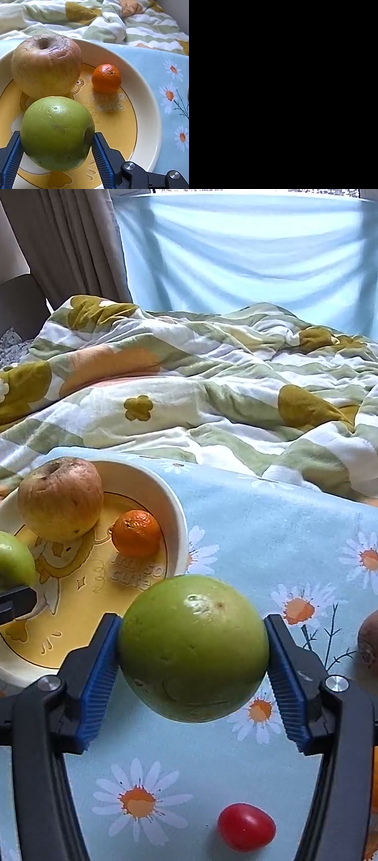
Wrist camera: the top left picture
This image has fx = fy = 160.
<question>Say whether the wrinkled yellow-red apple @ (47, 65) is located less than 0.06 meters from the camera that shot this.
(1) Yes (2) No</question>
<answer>(2) No</answer>
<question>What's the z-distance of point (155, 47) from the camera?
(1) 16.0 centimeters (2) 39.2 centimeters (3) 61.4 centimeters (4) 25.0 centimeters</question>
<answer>(3) 61.4 centimeters</answer>
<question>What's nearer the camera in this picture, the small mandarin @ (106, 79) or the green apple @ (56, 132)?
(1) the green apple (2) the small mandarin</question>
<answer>(1) the green apple</answer>
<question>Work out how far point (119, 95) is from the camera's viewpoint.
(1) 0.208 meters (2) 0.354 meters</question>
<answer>(1) 0.208 meters</answer>
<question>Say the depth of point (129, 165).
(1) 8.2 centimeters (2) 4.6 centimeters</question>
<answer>(1) 8.2 centimeters</answer>
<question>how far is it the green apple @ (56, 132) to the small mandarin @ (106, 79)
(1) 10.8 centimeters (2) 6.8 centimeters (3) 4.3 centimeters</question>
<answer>(1) 10.8 centimeters</answer>
